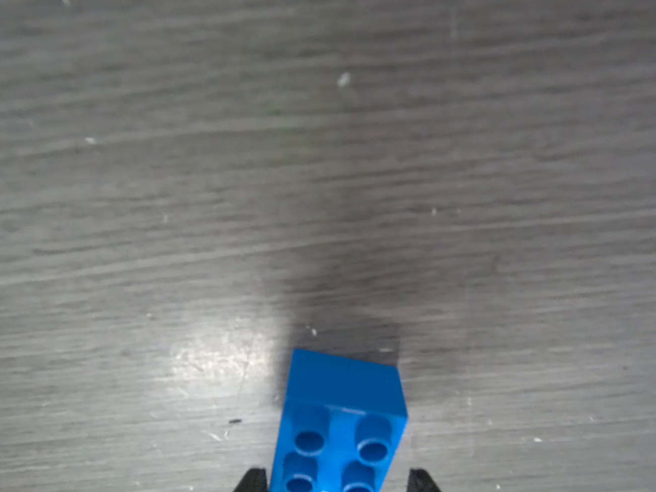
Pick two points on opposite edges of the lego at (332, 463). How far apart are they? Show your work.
Real span ≈ 3.0 cm
Edges: (275, 453), (386, 473)
Span in pixels = sqrt((386 - 275)^2 + (473 - 453)^2) = 113 px
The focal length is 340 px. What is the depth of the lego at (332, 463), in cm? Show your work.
Depth = focal length * real span / span in pixels = 340 * 3.0 / 113 = 9.0 cm
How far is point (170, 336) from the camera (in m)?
0.096
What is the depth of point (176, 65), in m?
0.069
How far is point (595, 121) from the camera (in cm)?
7.2
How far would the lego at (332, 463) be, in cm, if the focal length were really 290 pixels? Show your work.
Depth = focal length * real span / span in pixels = 290 * 3.0 / 113 = 7.7 cm
